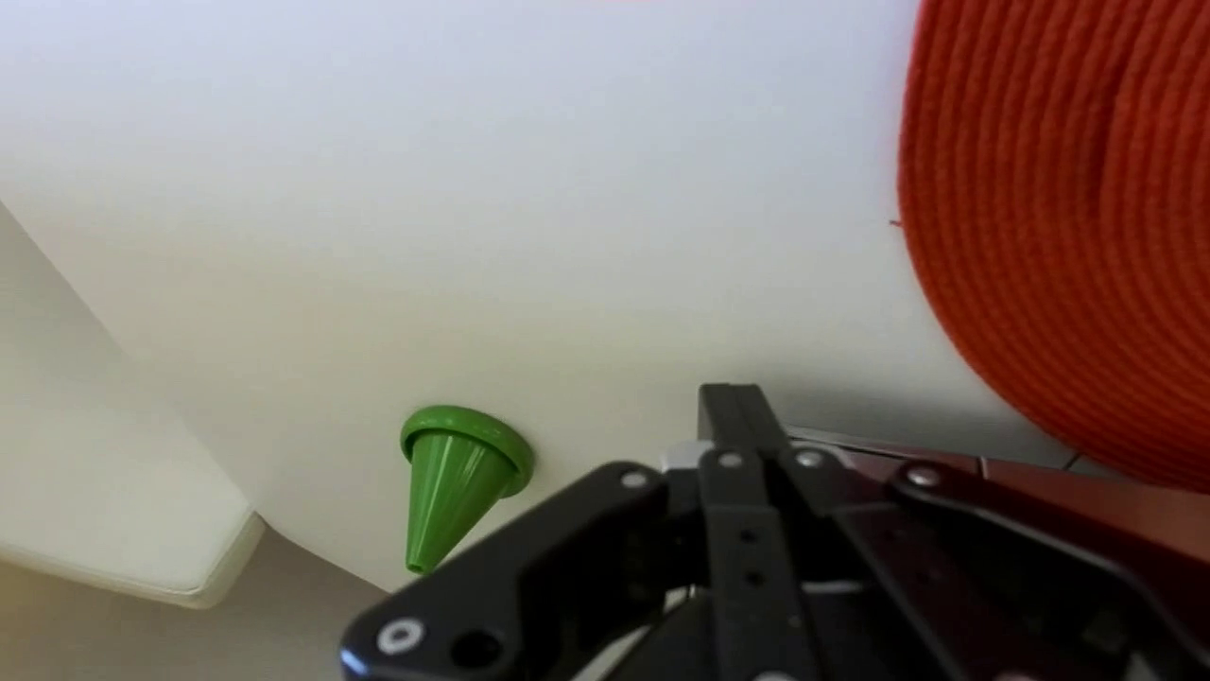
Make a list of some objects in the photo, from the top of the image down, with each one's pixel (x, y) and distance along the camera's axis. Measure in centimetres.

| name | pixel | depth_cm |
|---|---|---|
| red round woven placemat | [1054, 174] | 18.0 |
| green plastic cone | [463, 461] | 33.1 |
| white chair | [102, 483] | 50.4 |

